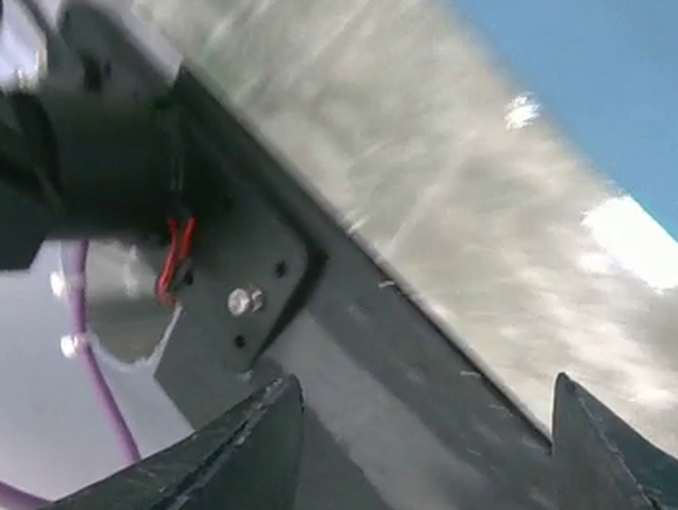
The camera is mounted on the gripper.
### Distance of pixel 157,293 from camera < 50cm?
Yes.

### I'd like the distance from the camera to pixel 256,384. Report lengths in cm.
32.6cm or so.

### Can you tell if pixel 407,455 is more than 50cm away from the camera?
No.

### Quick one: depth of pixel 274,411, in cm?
Looks like 12.9cm.

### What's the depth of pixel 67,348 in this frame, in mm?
404mm.

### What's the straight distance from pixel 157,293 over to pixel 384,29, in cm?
Estimated: 16.7cm.

